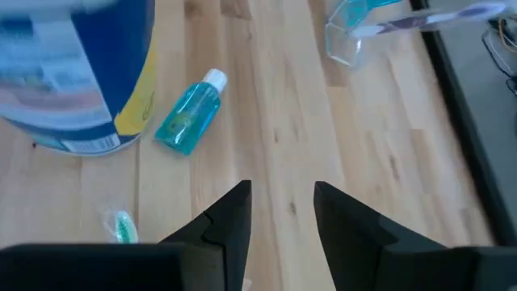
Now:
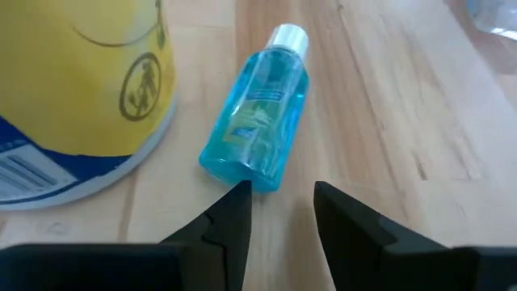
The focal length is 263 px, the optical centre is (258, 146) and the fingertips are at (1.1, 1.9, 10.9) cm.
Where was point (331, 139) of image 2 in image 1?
[234, 121]
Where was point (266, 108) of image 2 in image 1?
[191, 118]
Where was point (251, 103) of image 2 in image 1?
[185, 113]
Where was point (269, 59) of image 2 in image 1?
[200, 91]
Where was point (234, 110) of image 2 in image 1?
[177, 112]
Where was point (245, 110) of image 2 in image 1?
[181, 115]
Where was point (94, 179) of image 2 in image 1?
[125, 143]
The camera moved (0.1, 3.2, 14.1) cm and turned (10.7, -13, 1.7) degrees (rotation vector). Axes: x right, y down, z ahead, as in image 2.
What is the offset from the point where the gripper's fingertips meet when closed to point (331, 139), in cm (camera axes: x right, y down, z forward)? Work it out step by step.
Match in image 1: (234, 121)
Lens distortion: small
Corrected for the turn = (234, 121) rotated by (-10.7, 13, -1.7) degrees = (294, 170)
Disparity in x = 294 - 331 = -37 px
Pixels from centre = 294 - 258 = 36 px
Depth = (focal length × move right - pixels from centre × move ahead) / disparity = (263 × 0.1 - 36 × 14.1) / (-37) = (26.3 - 507.6) / (-37) = -481.3 / (-37) = 13.0 cm
Right of the camera = (x - centre x) × depth / focal length = (331 - 258) × 13.0 / 263 = 3.6 cm
Down from the camera = (y - centre y) × depth / focal length = (139 - 146) × 13.0 / 263 = -0.3 cm
From the fingertips = (right, down, depth) - fingertips = (3.6, -0.3, 13.0) - (1.1, 1.9, 10.9) = (2.5, -2.2, 2.1) cm
Between the fingers? no
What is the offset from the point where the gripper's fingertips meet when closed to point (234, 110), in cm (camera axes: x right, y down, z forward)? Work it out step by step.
Match in image 1: (177, 112)
Lens distortion: small
Corrected for the turn = (177, 112) rotated by (-10.7, 13, -1.7) degrees = (239, 163)
Disparity in y = 163 - 110 = 53 px
Pixels from centre = 163 - 146 = 17 px
Depth = (focal length × move down - pixels from centre × move ahead) / disparity = (263 × 3.2 - 17 × 14.1) / 53 = (841.6 - 239.7) / 53 = 601.9 / 53 = 11.4 cm
Right of the camera = (x - centre x) × depth / focal length = (234 - 258) × 11.4 / 263 = -1.0 cm
Down from the camera = (y - centre y) × depth / focal length = (110 - 146) × 11.4 / 263 = -1.6 cm
From the fingertips = (right, down, depth) - fingertips = (-1.0, -1.6, 11.4) - (1.1, 1.9, 10.9) = (-2.1, -3.5, 0.5) cm
Between the fingers? no
